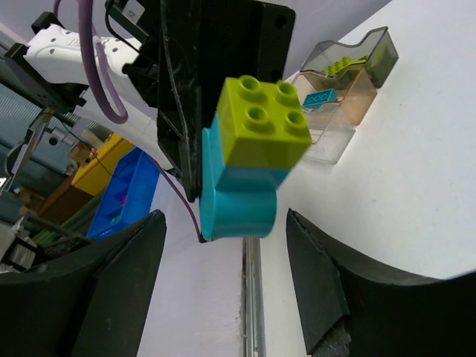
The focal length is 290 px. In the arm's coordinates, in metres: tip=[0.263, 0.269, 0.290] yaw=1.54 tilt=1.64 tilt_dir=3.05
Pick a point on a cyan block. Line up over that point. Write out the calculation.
Cyan block: pixel (232, 178)
Where the gripper would land: (225, 215)
Error right in the image ≈ 0.022 m
Error up in the image ≈ -0.003 m
Image right, in the arm's axes = (cos(yaw), sin(yaw)) = (cos(1.54), sin(1.54)) = (0.031, 1.000)
Image up, in the arm's axes = (-sin(yaw), cos(yaw)) = (-1.000, 0.031)
Move = error right · image right + error up · image up = 0.022 · (0.031, 1.000) + (-0.003) · (-1.000, 0.031) = (0.004, 0.022) m
Goal = tip + move = (0.263, 0.269) + (0.004, 0.022) = (0.267, 0.291) m
Distance to move = √(0.004² + 0.022²) = 0.022 m
Lined up before the move (within 0.02 m)? 0.022 ≥ 0.02, so no
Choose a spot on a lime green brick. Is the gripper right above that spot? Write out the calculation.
Lime green brick: pixel (263, 124)
Where the gripper would land: (225, 215)
Error right in the image ≈ 0.048 m
Error up in the image ≈ -0.004 m
Image right, in the arm's axes = (cos(yaw), sin(yaw)) = (cos(1.54), sin(1.54)) = (0.031, 1.000)
Image up, in the arm's axes = (-sin(yaw), cos(yaw)) = (-1.000, 0.031)
Move = error right · image right + error up · image up = 0.048 · (0.031, 1.000) + (-0.004) · (-1.000, 0.031) = (0.005, 0.048) m
Goal = tip + move = (0.263, 0.269) + (0.005, 0.048) = (0.268, 0.317) m
Distance to move = √(0.005² + 0.048²) = 0.048 m
Lined up (within 0.02 m)? 0.048 ≥ 0.02, so no
